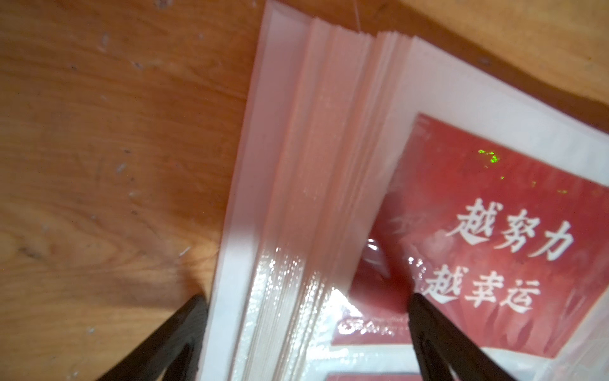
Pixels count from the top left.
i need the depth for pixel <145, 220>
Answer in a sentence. It's roughly 79 mm from the lens.
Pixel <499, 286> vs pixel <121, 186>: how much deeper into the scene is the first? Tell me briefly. Looks like 38 mm.
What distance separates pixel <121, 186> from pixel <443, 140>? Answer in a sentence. The distance is about 122 mm.
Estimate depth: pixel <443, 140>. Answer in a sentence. The depth is 86 mm.
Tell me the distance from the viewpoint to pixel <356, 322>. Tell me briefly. Depth: 101 mm.
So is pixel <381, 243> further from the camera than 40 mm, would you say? Yes
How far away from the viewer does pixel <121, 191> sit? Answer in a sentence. The camera is 75 mm from pixel <121, 191>.
